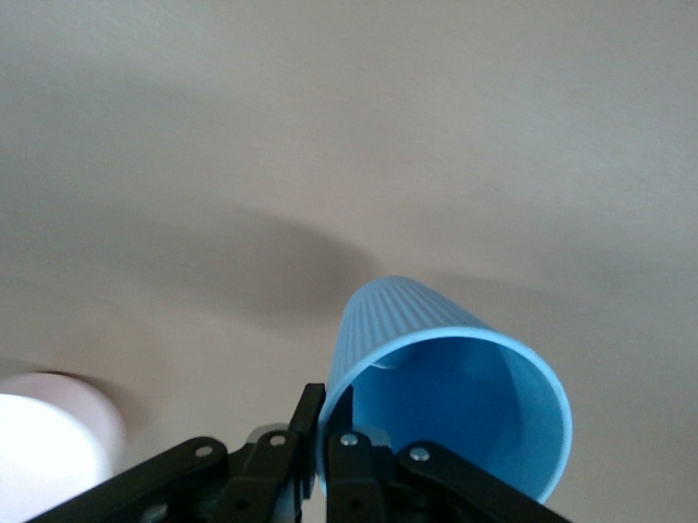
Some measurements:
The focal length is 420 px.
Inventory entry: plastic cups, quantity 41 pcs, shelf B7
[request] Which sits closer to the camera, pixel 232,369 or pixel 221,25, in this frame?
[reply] pixel 221,25
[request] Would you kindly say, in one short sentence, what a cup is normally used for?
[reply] A cup is normally used for holding drinks.
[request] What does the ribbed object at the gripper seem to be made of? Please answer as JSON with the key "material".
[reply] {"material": "plastic"}
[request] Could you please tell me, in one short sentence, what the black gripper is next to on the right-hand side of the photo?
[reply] The black gripper is next to a blue ribbed cup, with one finger reaching inside its rim.
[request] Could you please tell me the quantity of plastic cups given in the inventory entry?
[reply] 41 pcs
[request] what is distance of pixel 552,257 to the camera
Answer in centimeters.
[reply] 29.3
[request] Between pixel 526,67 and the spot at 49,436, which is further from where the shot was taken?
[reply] spot at 49,436
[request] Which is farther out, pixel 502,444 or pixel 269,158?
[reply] pixel 269,158
